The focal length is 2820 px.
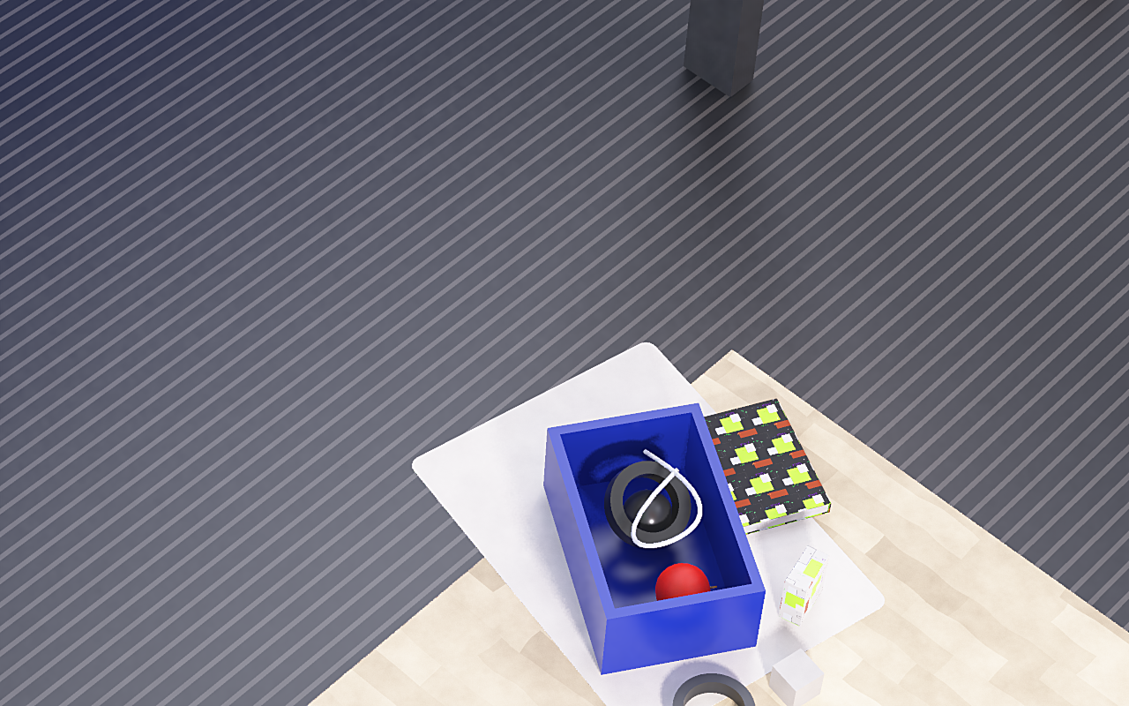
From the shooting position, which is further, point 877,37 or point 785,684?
point 877,37

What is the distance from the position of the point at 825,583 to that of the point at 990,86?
1944mm

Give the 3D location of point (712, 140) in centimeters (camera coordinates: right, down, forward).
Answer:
(27.1, -38.9, 516.6)

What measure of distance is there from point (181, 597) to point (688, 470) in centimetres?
113.2

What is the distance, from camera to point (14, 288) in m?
4.859

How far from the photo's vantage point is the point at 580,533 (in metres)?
3.464

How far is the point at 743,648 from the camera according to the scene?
350.9 centimetres

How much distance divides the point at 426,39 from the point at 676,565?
6.660 feet

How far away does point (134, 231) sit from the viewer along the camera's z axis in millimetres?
4956

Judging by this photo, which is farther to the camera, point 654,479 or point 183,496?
point 183,496

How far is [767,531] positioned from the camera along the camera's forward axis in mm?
3628

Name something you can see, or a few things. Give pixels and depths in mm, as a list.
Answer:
- block (796, 679): 3432 mm
- book (766, 467): 3670 mm

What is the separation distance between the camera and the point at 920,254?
500.9 cm

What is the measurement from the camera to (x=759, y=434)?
3705 mm

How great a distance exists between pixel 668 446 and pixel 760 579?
10.99 inches

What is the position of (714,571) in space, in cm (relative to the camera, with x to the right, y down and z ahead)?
(19.1, 27.7, 358.0)

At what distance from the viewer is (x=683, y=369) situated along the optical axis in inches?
189.45

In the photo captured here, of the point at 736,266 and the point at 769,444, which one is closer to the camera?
the point at 769,444
